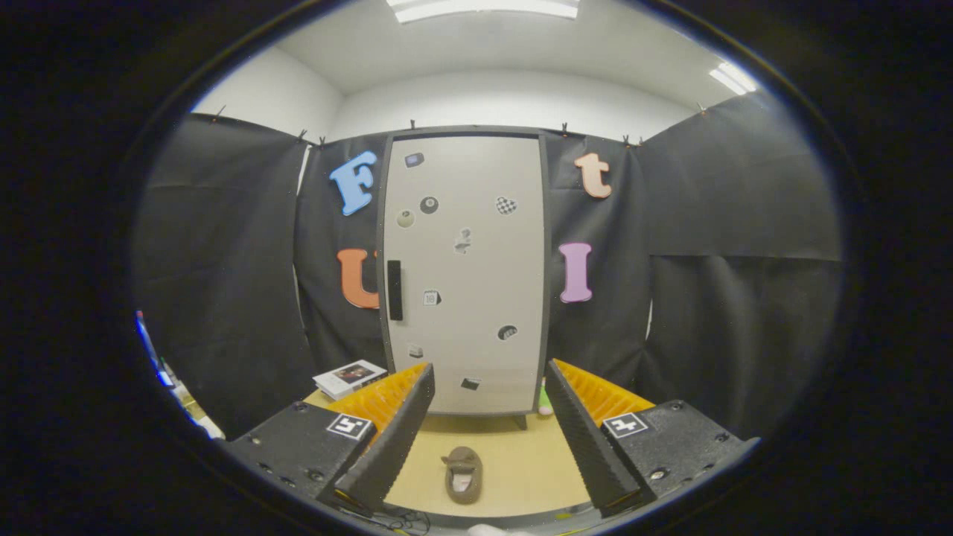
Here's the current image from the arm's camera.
the flat white box camera range (centimetres):
70.3
distance from the flat white box near [351, 378] to the dark vertical handle near [394, 289] (centimetres):
52.0
object width the shoe cabinet (centimetres):
40.4
